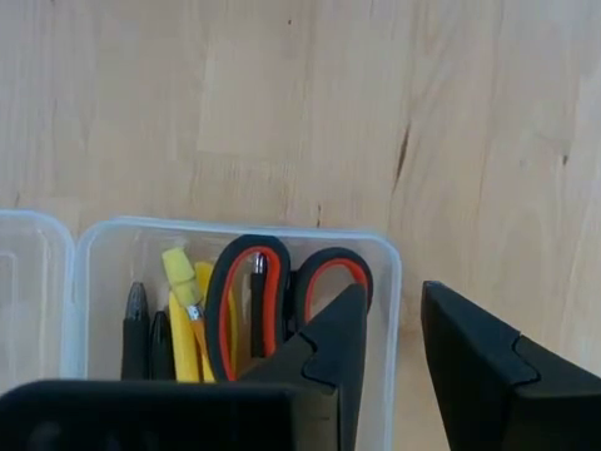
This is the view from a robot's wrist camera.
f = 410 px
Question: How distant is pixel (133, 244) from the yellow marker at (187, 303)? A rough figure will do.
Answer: 0.04 m

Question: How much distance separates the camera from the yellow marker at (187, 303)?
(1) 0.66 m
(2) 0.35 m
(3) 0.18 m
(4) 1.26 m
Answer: 3

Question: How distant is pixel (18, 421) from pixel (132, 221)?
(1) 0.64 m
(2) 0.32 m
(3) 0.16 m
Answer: 3

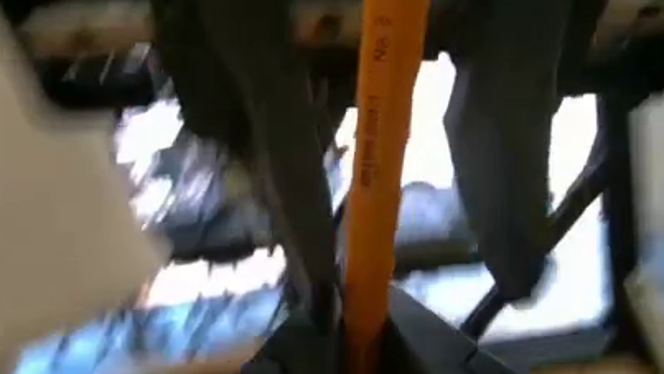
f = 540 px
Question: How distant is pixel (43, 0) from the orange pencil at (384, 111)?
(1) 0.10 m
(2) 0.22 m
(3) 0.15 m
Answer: 1

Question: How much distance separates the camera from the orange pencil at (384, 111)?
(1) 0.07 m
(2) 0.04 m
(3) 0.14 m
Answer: 1

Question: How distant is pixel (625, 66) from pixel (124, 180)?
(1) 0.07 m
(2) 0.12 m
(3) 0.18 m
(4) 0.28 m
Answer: 4

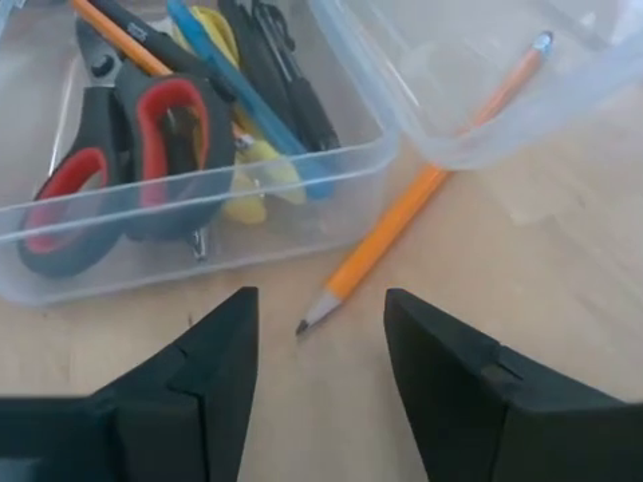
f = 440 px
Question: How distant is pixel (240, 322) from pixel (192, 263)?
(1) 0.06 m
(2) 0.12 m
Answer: 1

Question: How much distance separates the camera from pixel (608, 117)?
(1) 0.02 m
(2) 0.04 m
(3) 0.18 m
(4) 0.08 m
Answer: 3

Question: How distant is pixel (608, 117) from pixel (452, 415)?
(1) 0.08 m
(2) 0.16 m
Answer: 2

